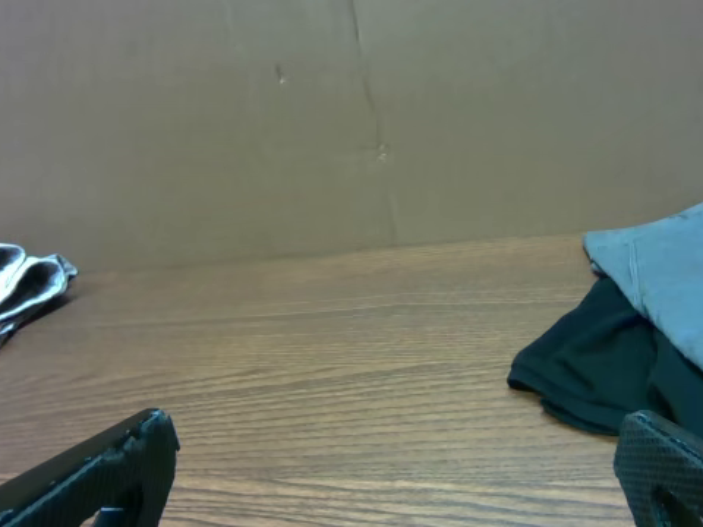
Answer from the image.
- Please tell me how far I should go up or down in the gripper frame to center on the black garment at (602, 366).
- down 142 millimetres
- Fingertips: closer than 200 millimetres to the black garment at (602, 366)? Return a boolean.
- false
